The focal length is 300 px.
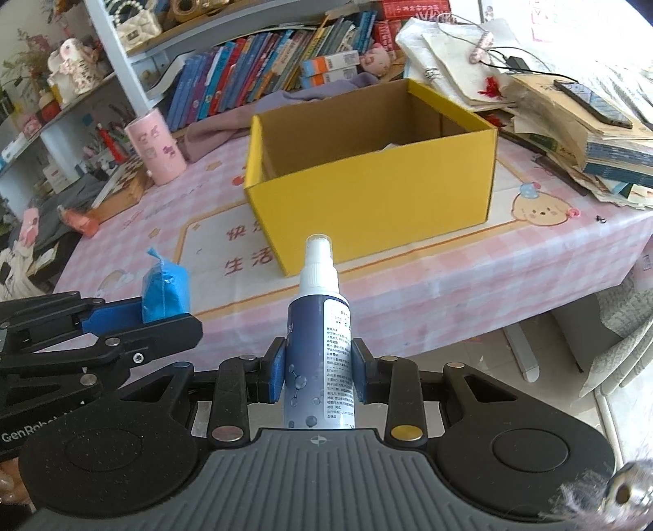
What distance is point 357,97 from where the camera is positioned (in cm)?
38.1

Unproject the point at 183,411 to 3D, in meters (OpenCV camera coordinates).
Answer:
(-0.035, 0.037, 0.069)

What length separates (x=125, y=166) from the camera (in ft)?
2.21

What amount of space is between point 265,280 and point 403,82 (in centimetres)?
33.9

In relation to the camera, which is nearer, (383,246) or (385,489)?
(385,489)

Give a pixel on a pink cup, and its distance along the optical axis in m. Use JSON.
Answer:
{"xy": [155, 147], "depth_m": 0.538}

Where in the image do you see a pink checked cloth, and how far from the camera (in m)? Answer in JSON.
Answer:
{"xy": [469, 278], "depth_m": 0.285}

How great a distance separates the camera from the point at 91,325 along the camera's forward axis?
136 millimetres

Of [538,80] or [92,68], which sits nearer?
[538,80]

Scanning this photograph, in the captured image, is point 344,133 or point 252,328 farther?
point 344,133

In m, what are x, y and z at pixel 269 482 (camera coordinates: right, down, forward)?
(-0.008, 0.036, 0.043)

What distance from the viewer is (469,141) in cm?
23.0

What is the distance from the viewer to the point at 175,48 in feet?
2.30

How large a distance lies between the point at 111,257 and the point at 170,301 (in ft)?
1.47

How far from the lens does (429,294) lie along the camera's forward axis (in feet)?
0.96

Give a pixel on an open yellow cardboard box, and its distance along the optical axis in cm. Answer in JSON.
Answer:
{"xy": [379, 196], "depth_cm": 26.5}

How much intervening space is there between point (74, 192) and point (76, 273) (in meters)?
0.30

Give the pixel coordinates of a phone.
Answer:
[594,104]

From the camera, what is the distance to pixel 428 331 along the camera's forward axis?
351 mm

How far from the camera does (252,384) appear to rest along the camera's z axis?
0.09 meters

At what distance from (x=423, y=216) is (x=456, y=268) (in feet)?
0.20
